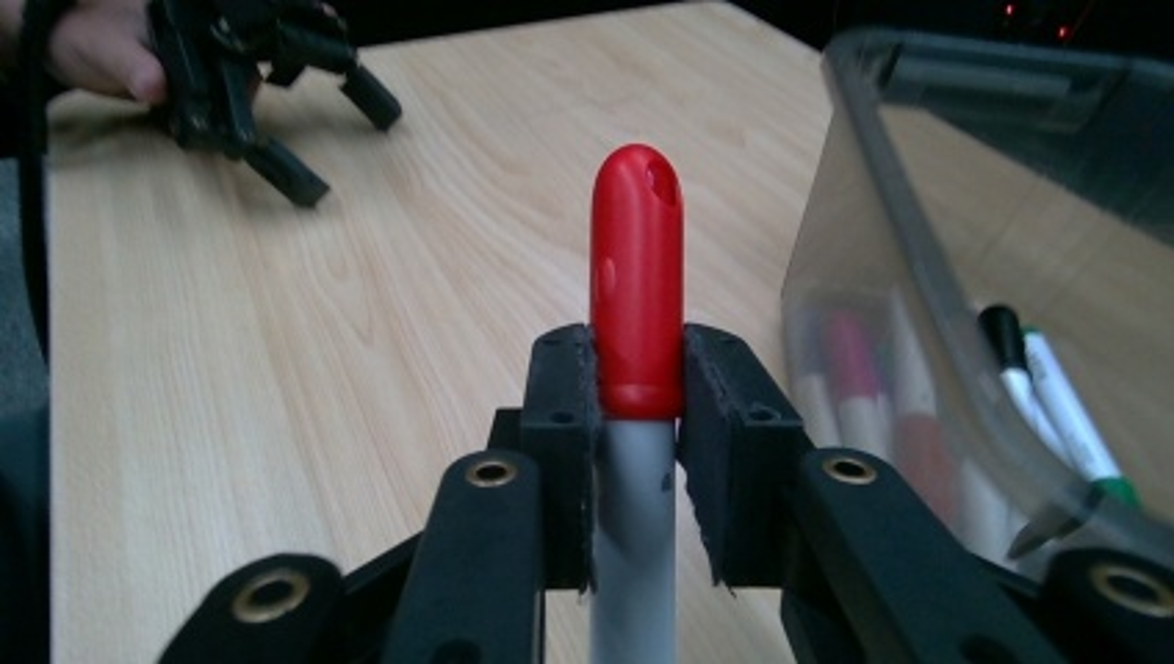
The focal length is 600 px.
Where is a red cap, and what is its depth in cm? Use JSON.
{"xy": [635, 272], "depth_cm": 10.2}
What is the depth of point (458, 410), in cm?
26.0
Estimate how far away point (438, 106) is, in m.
0.440
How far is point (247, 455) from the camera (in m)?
0.238
